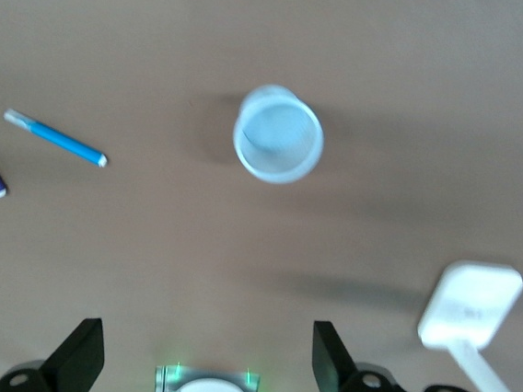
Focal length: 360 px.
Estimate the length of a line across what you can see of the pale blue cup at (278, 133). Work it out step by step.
Real size ≈ 9.0 cm
Edge pixels: (245, 167), (307, 105)
Apparent size = √((307 - 245)² + (167 - 105)²) = 88 px
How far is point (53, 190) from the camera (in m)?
0.504
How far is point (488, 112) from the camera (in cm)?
45.3
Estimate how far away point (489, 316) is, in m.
0.576
